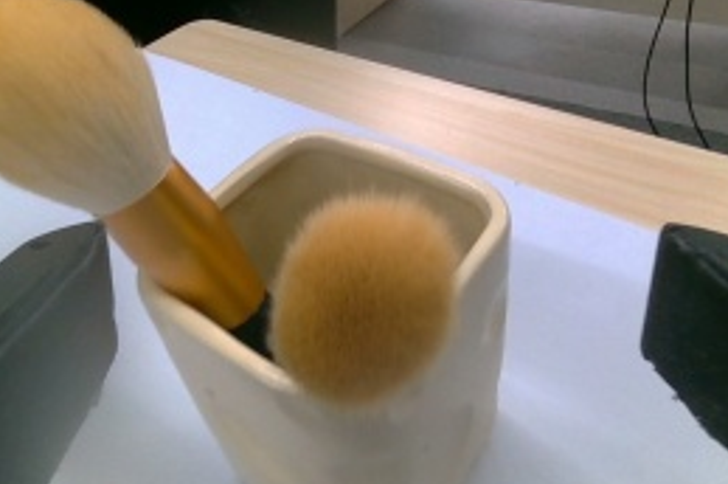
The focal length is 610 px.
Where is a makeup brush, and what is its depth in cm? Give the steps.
Position in the image: (361, 310)
Opposite edges: (357, 407), (369, 196)
Size in pixels = √((369 − 357)² + (407 − 196)²) = 211 px
Physical size ≈ 3.3 cm
Depth = focal length × physical size ÷ size in pixels = 610 × 3.3 ÷ 211 = 9.5 cm
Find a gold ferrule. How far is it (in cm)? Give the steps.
Position in the image: (172, 232)
Opposite edges: (158, 283), (227, 225)
Size in pixels = √((227 − 158)² + (283 − 225)²) = 90 px
Physical size ≈ 2.2 cm
Depth = focal length × physical size ÷ size in pixels = 610 × 2.2 ÷ 90 = 14.9 cm
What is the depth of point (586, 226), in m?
0.296
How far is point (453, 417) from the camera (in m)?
0.163
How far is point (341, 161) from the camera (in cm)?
19.4
